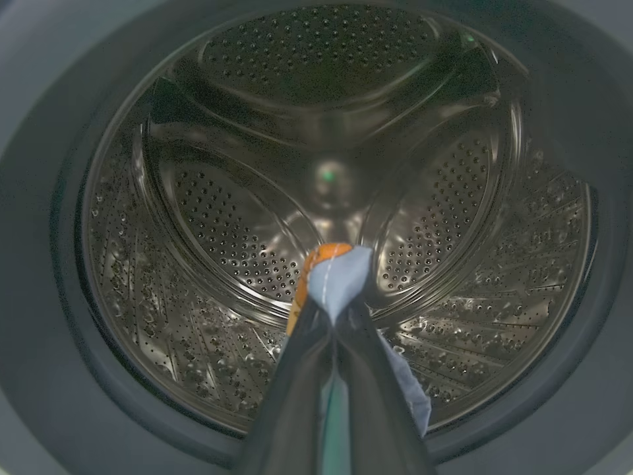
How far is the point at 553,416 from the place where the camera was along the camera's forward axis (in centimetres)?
17.7

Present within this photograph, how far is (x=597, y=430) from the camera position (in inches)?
5.98

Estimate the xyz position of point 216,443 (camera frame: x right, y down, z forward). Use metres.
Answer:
(-0.071, 0.146, 0.237)

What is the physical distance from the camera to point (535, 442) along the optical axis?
0.599 ft

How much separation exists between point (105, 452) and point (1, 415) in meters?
0.068

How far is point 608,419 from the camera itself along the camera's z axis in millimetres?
148

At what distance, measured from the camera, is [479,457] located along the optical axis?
20.6 centimetres

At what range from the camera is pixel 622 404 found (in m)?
0.143

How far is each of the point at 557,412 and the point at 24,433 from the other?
0.258 metres

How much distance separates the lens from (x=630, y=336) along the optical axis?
0.143 m

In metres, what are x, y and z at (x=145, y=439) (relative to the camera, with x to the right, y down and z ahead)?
(-0.106, 0.125, 0.208)

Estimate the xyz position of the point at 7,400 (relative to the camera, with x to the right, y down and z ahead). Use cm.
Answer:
(-11.4, 6.0, 12.3)

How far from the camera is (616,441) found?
14.3 centimetres

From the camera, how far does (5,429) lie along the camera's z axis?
12.5 centimetres
